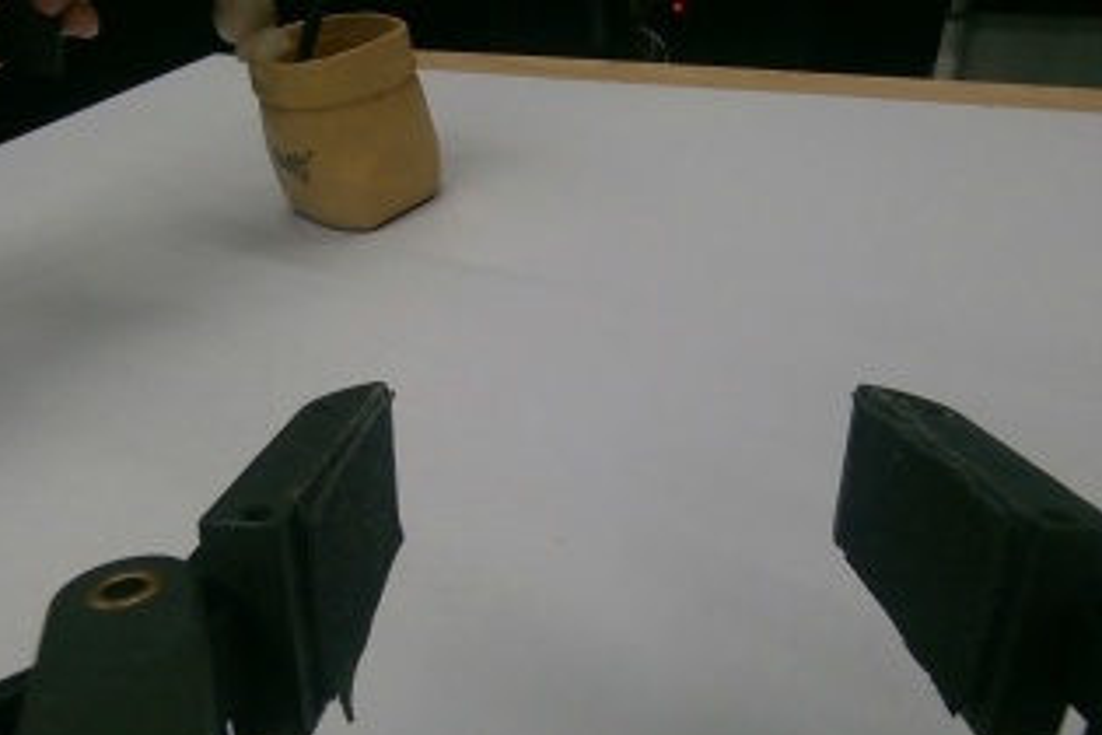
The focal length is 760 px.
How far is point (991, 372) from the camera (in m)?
0.227
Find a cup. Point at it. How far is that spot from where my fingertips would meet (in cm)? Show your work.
Where the fingertips would meet: at (618, 464), depth ~ 11.2 cm
Cup: at (344, 113), depth ~ 32.3 cm
Ahead = object depth - fingertip depth = 32.3 - 11.2 = 21.1 cm
Right of the fingertips ~ -10.0 cm
Down from the fingertips ~ -13.7 cm
Total distance = sqrt(ahead**2 + right**2 + down**2) = sqrt(21.1**2 + (-10.0)**2 + (-13.7)**2) = 27.1 cm
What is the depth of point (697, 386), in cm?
24.2
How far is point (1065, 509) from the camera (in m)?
0.072
